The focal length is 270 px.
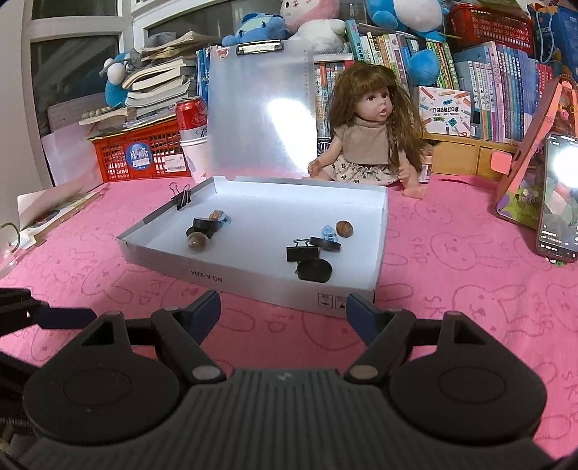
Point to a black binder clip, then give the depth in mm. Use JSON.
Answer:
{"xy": [302, 252], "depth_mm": 279}

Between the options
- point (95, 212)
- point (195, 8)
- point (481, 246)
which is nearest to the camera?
point (481, 246)

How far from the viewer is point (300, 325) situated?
21.1 centimetres

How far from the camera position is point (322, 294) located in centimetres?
20.4

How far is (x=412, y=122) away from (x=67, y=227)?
2.308 ft

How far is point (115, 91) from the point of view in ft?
1.89

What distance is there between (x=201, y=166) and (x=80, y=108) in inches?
19.85

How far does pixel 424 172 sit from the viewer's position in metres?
0.46

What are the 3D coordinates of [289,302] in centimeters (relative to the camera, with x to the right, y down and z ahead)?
(0.3, 6.1, 22.3)

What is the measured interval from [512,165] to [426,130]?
0.20 metres

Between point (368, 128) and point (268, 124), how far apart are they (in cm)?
19.6

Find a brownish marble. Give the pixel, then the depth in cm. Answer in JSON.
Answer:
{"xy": [197, 241], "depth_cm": 31.3}

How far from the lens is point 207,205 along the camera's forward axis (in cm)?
43.1

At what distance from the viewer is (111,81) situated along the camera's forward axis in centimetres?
54.4

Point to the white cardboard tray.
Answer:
[252,269]

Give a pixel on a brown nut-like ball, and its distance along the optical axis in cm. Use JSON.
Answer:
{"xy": [343, 228], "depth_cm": 31.2}

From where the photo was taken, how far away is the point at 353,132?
448 millimetres

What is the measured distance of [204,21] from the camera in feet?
2.12

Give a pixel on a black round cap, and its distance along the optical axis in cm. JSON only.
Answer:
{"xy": [313, 270], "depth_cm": 26.0}

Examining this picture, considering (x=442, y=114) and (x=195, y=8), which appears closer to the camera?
(x=442, y=114)

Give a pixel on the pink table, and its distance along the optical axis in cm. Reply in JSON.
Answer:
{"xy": [445, 274], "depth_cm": 24.6}

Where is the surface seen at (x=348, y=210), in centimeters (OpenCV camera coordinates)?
(8.8, -2.8, 37.6)

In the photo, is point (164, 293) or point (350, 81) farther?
point (350, 81)
